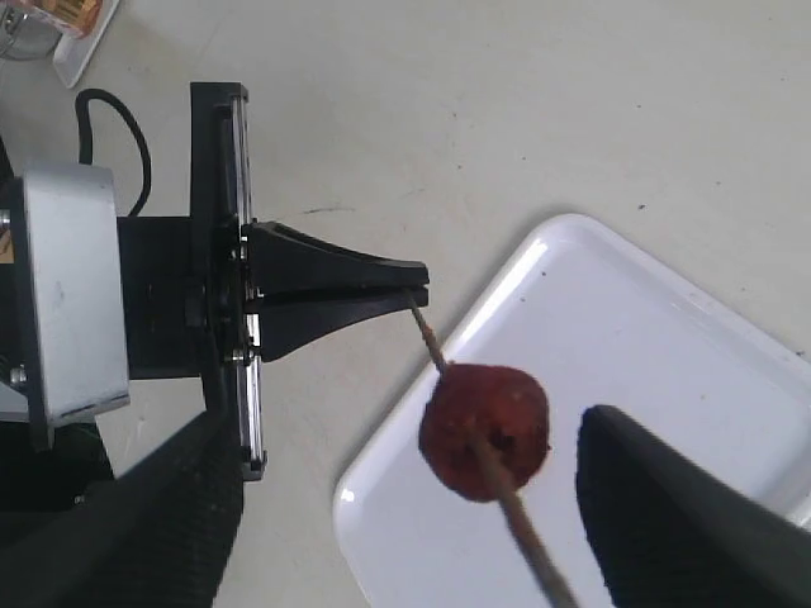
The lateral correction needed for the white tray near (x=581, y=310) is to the right.
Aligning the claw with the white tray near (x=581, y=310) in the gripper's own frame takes 0.102 metres to the right and 0.067 metres down.
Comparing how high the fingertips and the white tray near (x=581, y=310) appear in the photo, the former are lower.
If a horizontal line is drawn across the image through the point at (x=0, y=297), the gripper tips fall below it.
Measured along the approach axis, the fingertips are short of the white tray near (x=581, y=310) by 0.224 metres.
